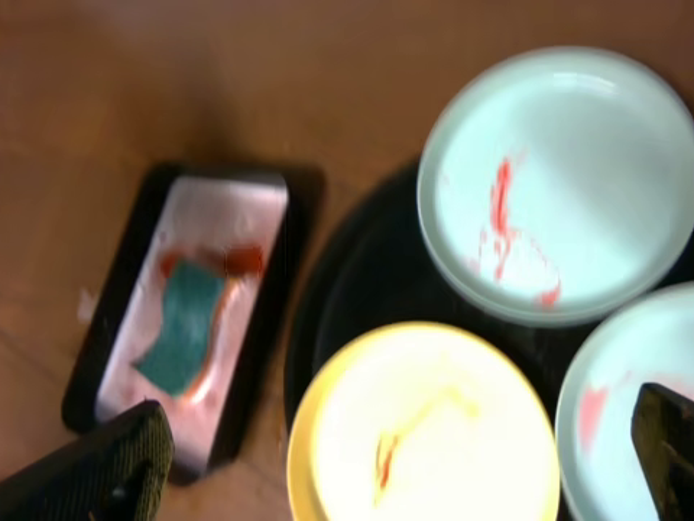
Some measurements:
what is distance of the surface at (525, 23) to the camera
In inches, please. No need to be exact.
roughly 15 in
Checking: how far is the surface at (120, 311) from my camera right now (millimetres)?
roughly 492 mm
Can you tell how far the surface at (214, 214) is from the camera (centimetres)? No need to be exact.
roughly 47 cm
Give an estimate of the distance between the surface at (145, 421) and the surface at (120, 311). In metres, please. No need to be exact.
roughly 0.44 m
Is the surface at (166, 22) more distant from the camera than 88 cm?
nope
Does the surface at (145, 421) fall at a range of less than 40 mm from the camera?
nope
